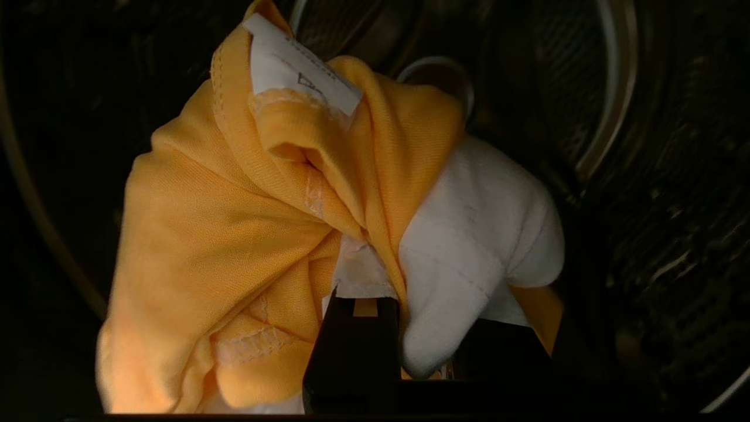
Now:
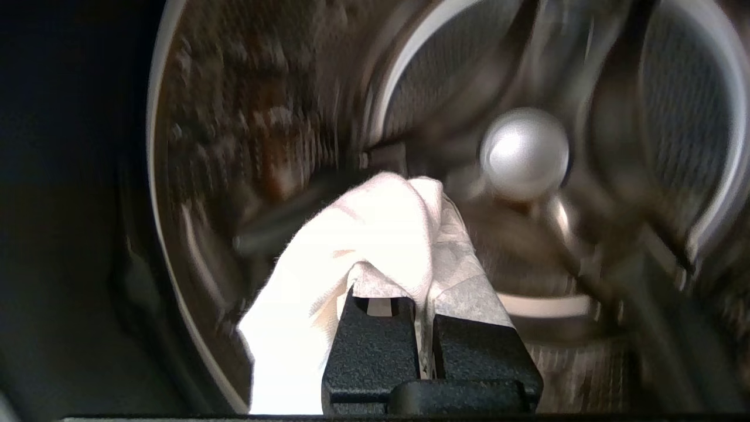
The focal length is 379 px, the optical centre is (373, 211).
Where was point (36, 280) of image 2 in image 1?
out of view
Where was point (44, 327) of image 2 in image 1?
out of view
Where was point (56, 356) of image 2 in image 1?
out of view
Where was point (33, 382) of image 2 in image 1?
out of view
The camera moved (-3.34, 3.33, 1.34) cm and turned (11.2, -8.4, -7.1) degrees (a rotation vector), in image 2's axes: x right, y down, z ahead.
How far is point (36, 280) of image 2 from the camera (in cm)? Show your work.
Match in image 1: out of view, so can't triangulate
Estimated depth ≈ 21.3 cm
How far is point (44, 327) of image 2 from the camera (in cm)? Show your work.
Match in image 1: out of view, so can't triangulate
Estimated depth ≈ 21.5 cm
